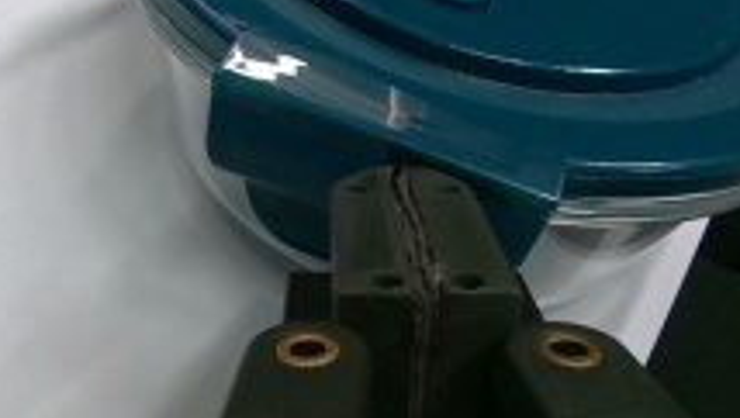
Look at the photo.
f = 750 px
### farther from camera: the spot at pixel (520, 381) or the spot at pixel (185, 226)? Use a full sentence.
Of the pair the spot at pixel (520, 381) and the spot at pixel (185, 226), the one farther out is the spot at pixel (185, 226).

### distance camera the spot at pixel (613, 388)
Use a full sentence.
The camera sees the spot at pixel (613, 388) at a depth of 67 mm.

### Next, the distance between the spot at pixel (5, 274) and the spot at pixel (185, 226). Use a full sentence.
The vector from the spot at pixel (5, 274) to the spot at pixel (185, 226) has a length of 39 mm.

### Please determine how far apart the spot at pixel (613, 388) and the spot at pixel (603, 77) are. Use a full sentence.
The Euclidean distance from the spot at pixel (613, 388) to the spot at pixel (603, 77) measures 60 mm.

### what's the real distance the spot at pixel (226, 53) to the spot at pixel (520, 381)
Use a full sentence.
Taking depth into account, the spot at pixel (226, 53) and the spot at pixel (520, 381) are 58 mm apart.

